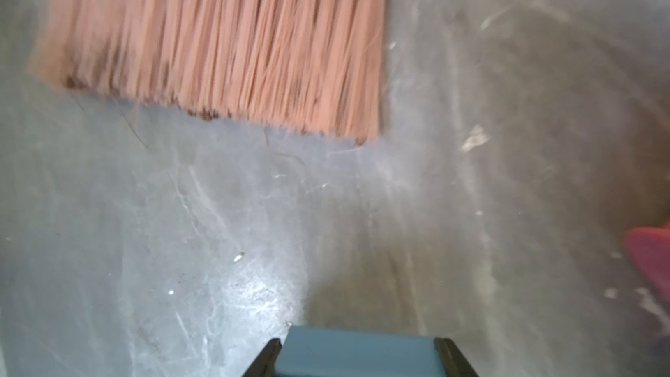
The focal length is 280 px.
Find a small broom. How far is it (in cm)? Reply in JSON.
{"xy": [244, 33], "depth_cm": 9.8}
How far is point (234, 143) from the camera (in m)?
0.110
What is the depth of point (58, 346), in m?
0.113
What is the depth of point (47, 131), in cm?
10.9
